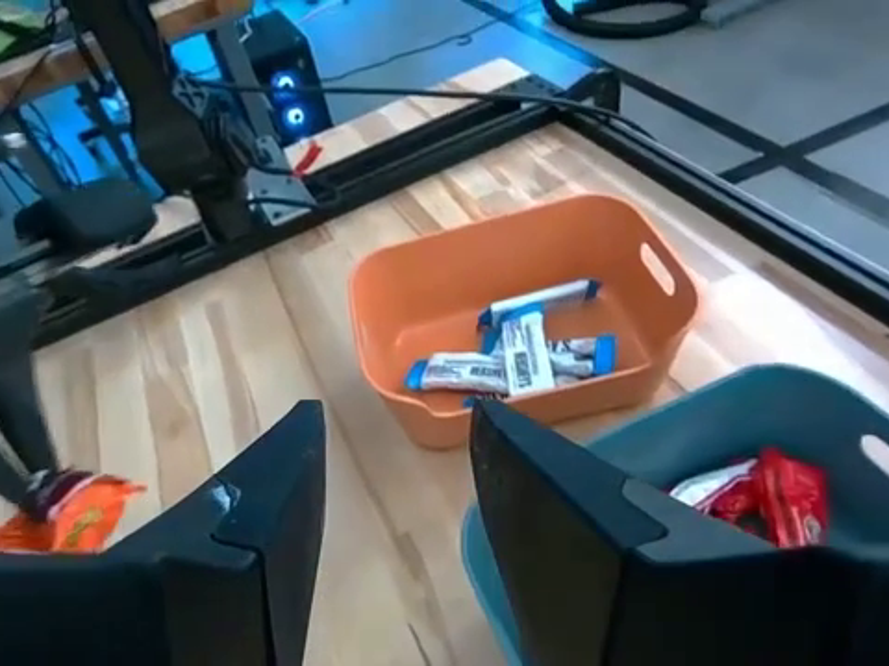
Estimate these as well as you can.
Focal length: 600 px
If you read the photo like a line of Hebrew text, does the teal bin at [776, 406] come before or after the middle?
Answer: Before.
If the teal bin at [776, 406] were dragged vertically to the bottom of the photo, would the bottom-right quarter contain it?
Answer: Yes.
